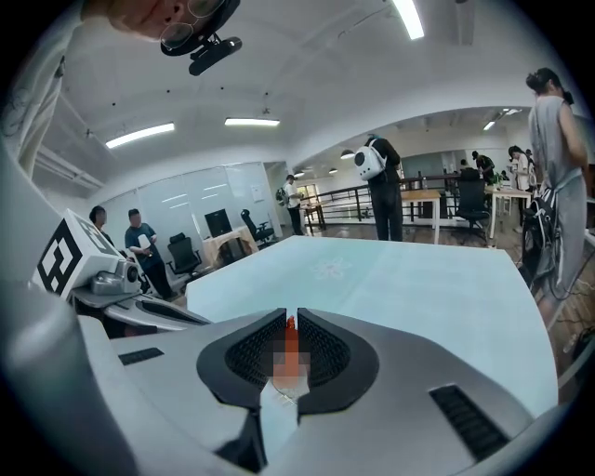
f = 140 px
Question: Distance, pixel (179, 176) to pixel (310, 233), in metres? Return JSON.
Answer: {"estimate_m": 3.48}

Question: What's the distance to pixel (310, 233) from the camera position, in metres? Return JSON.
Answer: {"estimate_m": 3.75}

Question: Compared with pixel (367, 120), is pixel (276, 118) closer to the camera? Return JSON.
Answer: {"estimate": false}

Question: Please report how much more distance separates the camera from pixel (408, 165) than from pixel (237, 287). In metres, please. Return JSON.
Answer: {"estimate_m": 4.16}

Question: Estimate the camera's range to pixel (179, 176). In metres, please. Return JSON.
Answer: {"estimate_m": 2.49}

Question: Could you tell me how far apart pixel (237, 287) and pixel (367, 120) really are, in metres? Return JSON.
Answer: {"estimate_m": 3.49}

